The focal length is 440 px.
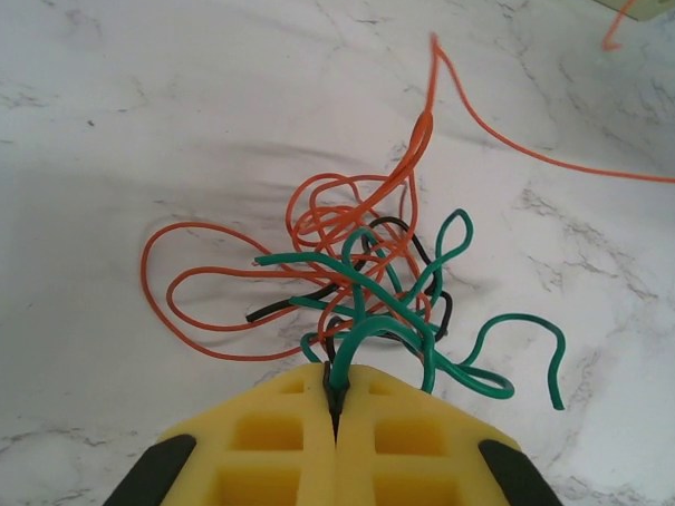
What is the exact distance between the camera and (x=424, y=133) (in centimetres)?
21.9

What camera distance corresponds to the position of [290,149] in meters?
0.191

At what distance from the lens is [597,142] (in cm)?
28.5

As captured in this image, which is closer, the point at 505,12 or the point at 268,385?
the point at 268,385

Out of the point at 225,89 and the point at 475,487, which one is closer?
the point at 475,487

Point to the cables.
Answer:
(357, 263)

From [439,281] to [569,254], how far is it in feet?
0.333

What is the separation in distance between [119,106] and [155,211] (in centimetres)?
4.3

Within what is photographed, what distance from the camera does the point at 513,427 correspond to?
8.45 inches

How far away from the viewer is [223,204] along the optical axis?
0.175 m

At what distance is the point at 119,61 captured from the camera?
0.550 ft

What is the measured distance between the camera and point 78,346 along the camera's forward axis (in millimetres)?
145

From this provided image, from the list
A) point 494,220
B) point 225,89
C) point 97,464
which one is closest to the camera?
point 97,464

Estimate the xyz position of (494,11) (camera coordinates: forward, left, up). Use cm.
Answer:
(26.5, -9.6, 14.7)

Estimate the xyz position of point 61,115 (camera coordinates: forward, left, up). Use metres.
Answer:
(0.156, 0.100, 0.050)

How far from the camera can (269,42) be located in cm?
19.7

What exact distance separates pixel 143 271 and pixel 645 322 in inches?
11.43

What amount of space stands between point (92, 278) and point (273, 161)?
84mm
